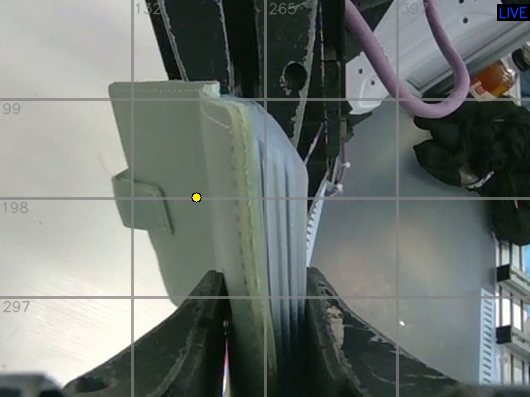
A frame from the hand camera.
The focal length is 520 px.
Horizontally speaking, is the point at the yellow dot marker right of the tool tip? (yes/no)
no
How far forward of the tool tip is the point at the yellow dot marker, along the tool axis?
2.0 cm
